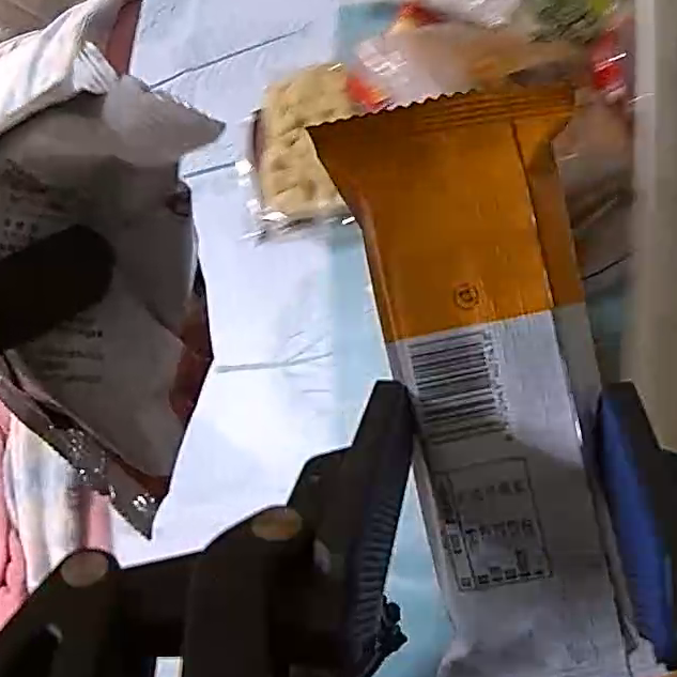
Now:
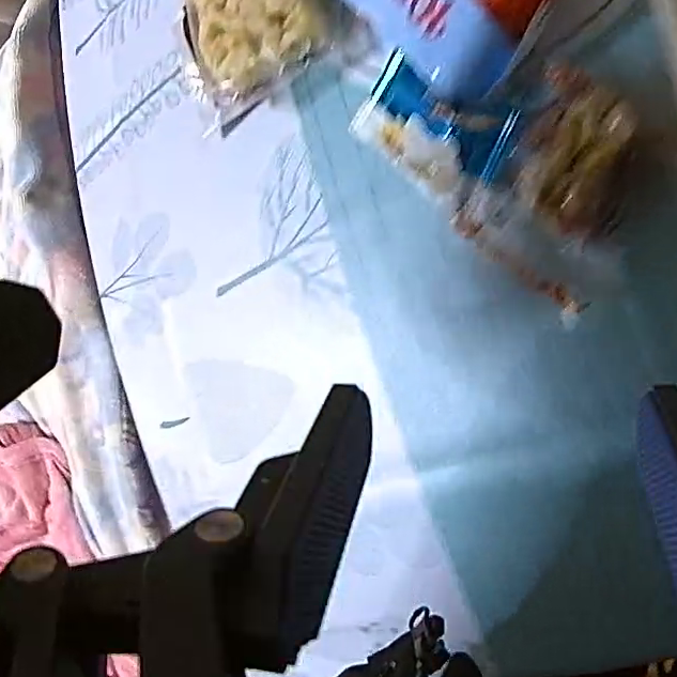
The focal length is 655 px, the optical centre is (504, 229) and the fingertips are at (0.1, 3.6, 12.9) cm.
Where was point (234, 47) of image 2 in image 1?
[293, 187]
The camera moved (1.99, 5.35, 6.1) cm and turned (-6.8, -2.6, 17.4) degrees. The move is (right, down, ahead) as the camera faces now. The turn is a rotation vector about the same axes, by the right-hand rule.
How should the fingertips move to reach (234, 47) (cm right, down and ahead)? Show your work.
Same point in image 1: (293, 187)
Lens distortion: too large to triangulate
Depth by eye ≈ 27.5 cm
Right of the camera ≈ -12.4 cm
Down from the camera ≈ -8.3 cm
From the fingertips = (right, down, depth) - fingertips = (-12.4, -8.3, 27.5) - (0.1, 3.6, 12.9) = (-12.5, -11.9, 14.6) cm
Would the fingertips close on that exact spot? no
